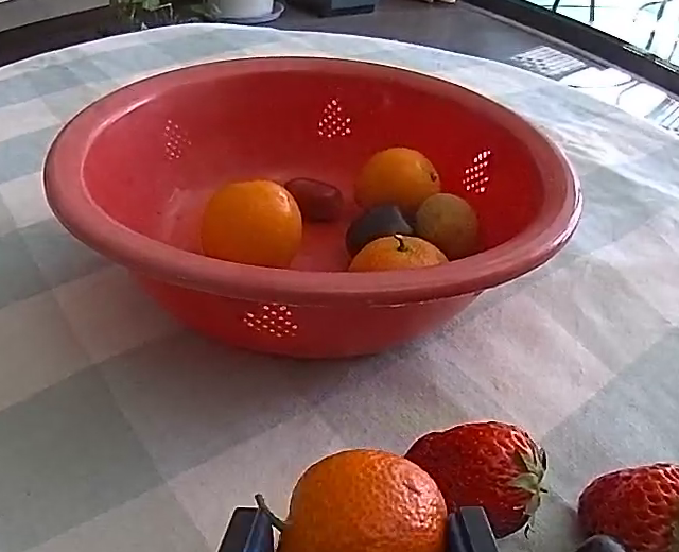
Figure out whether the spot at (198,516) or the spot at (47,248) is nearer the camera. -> The spot at (198,516).
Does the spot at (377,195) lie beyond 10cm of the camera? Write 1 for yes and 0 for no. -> 1
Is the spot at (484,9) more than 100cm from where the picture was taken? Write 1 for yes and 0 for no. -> 1
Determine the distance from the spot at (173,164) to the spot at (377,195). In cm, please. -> ~9.3cm.
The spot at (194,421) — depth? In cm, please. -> ~20.0cm.
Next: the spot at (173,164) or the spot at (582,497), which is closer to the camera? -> The spot at (582,497).
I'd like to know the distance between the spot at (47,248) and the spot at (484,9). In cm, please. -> ~269.0cm.
